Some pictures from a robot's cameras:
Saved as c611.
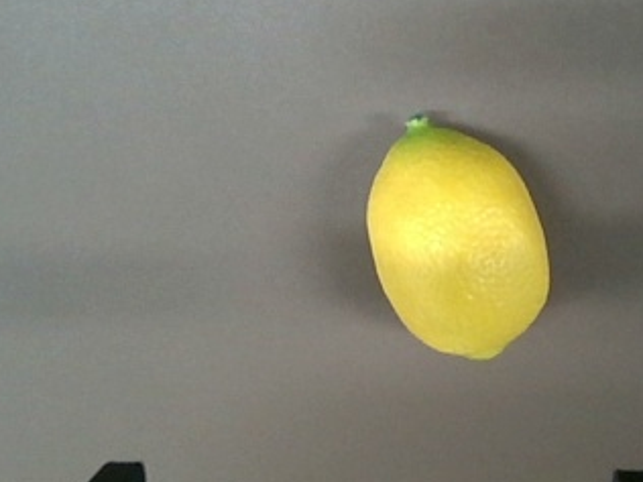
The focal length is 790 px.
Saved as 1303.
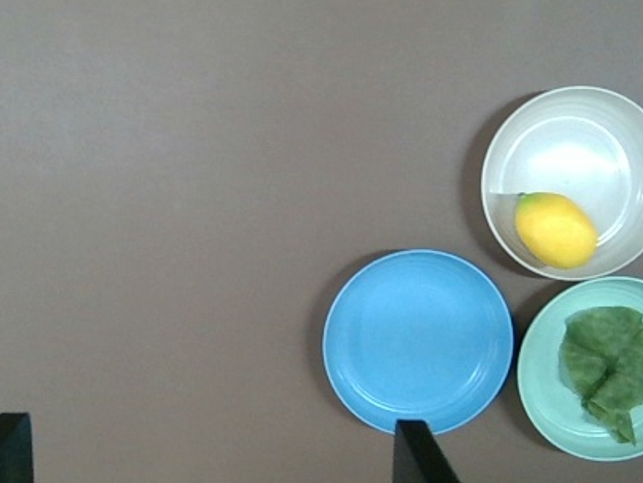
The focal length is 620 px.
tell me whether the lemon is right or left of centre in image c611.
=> Right.
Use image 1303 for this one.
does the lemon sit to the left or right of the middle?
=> Right.
